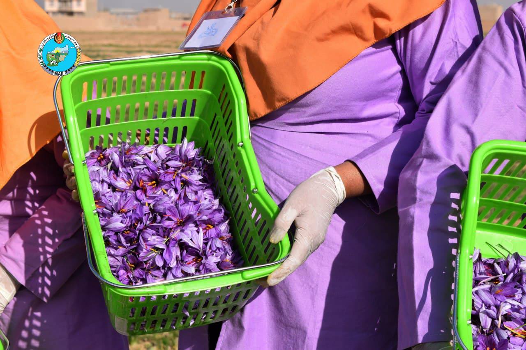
[request] If you measured straight from the white latex glove at (306, 218) to the pile of purple flowers at (159, 212) with a ruler, what would you get?
Options: 21.1 cm | 10.5 cm | 5.2 cm
[reply] 21.1 cm
[request] What's the pile of purple flowers at (159, 212)'s width?
Options: 18.0 cm | 31.9 cm
[reply] 18.0 cm
[request] Give the depth of the plastic badge card at (212, 29) relative to the camera.
Options: 117.9 cm | 253.9 cm | 54.7 cm | 25.4 cm
[reply] 117.9 cm
[request] Measure longest side of the plastic badge card at (212, 29).
Options: 11.1 cm | 2.4 cm | 23.9 cm | 5.1 cm
[reply] 11.1 cm
